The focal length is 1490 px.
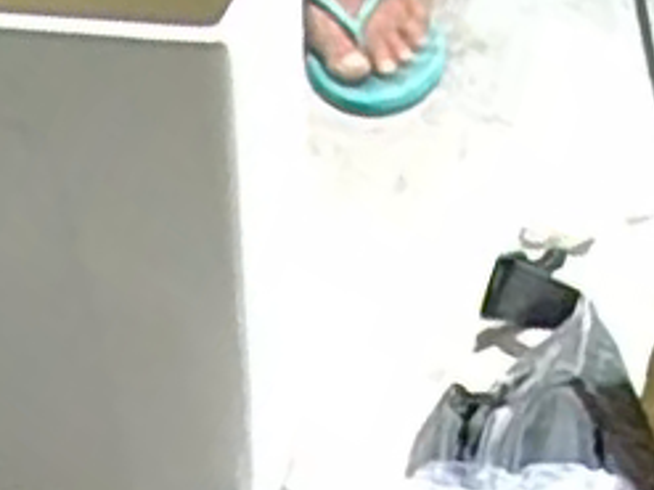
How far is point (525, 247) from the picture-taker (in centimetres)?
96.2

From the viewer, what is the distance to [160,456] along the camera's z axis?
2.448 ft

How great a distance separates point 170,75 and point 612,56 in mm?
641

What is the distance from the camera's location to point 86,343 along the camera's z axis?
70.9 centimetres

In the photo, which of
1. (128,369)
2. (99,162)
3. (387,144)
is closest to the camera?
(99,162)

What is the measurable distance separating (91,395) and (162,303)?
7.5cm

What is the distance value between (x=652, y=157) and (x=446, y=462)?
17.18 inches

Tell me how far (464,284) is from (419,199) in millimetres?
74

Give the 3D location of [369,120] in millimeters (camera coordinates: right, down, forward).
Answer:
(30, -90, 1081)

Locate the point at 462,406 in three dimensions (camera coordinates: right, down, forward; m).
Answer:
(0.068, 0.082, 0.764)

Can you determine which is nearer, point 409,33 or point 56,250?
point 56,250

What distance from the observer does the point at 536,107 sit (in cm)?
111.9

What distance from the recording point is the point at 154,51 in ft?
1.951

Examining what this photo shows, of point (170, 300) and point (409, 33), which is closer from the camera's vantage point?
point (170, 300)

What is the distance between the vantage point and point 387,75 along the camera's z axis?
1101mm

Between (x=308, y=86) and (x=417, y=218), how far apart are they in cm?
12.9

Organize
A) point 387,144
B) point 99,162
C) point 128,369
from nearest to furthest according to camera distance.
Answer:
point 99,162
point 128,369
point 387,144

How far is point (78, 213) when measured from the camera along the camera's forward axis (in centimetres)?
66.2

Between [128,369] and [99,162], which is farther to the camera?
[128,369]

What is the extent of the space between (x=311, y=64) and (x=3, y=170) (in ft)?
1.540

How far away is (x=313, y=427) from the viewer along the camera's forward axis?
93.3 cm

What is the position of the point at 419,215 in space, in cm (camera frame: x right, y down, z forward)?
(6.4, -2.0, 104.6)

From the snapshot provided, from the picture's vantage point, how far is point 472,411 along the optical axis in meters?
0.763
